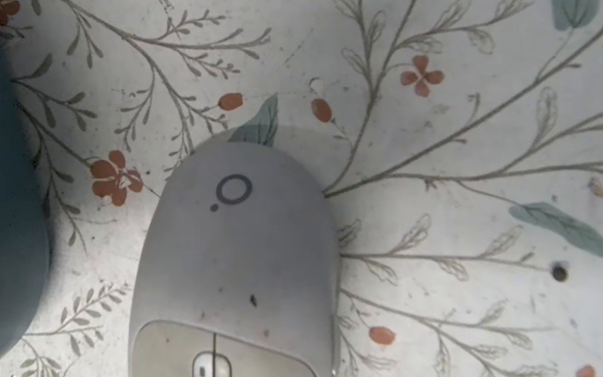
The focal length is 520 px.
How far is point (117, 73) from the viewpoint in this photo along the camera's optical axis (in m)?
0.177

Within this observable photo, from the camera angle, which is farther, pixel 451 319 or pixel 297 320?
pixel 451 319

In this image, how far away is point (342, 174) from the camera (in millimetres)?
176

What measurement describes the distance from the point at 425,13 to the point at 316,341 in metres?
0.101

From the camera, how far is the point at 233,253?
14.6cm

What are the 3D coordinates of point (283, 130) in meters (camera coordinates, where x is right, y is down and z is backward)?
(-0.007, -0.019, -0.176)

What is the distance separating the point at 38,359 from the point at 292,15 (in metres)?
0.150

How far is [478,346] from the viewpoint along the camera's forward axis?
179 mm

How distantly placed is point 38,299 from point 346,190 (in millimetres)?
113

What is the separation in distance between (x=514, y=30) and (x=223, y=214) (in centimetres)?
10.6

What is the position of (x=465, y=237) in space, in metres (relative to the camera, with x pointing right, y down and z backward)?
(0.051, 0.014, -0.176)

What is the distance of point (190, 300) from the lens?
145mm

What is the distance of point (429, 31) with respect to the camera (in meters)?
0.170

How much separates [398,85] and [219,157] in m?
0.062

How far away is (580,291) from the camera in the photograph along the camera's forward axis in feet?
0.575

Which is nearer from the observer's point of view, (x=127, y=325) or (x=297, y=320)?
(x=297, y=320)

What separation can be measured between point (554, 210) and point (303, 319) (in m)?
0.087

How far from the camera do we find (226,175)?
158 mm

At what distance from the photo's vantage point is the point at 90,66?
0.177 m

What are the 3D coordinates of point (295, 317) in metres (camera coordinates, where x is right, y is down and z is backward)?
(-0.003, 0.032, -0.144)

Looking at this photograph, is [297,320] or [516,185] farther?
[516,185]
